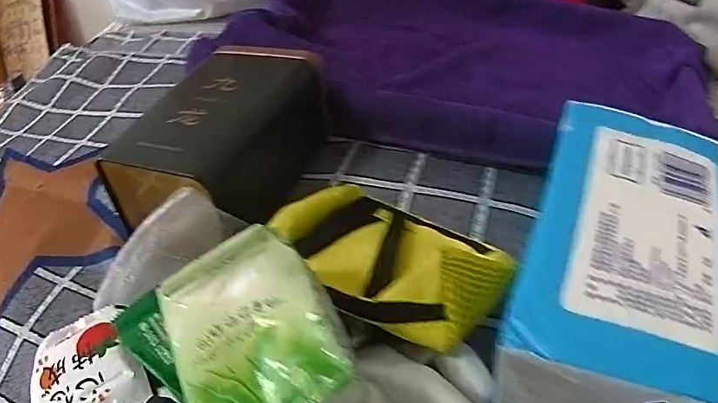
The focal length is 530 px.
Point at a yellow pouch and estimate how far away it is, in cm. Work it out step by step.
Location: (406, 270)
Opposite edges: (270, 219), (490, 317)
Span in the image = √((490 - 270)² + (317 - 219)²) = 241 px
True span ≈ 10.6 cm
Distance from the camera = focal length × true span / span in the image = 530 × 10.6 / 241 = 23.3 cm
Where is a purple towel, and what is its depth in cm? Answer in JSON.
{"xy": [466, 54], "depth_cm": 39.8}
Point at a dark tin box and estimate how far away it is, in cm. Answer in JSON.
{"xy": [224, 131], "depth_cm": 23.9}
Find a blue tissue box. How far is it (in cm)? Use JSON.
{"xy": [631, 270], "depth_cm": 18.8}
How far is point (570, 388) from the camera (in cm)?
17.4
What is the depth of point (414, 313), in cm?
20.4
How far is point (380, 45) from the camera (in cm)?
40.9
